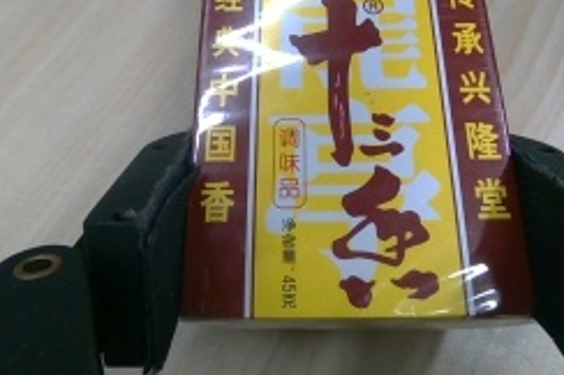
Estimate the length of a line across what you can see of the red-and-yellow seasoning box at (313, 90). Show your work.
Real span ~ 5.0 cm
Opposite edges: (199, 90), (498, 90)
Span in pixels = 498 - 199 = 299 px
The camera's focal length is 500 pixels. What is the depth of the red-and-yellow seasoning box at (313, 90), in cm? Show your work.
Depth = focal length * real span / span in pixels = 500 * 5.0 / 299 = 8.4 cm
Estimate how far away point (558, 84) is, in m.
0.141
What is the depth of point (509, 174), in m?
0.079
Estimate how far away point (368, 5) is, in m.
0.091
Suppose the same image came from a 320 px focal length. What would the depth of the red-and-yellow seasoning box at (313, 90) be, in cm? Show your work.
Depth = focal length * real span / span in pixels = 320 * 5.0 / 299 = 5.4 cm
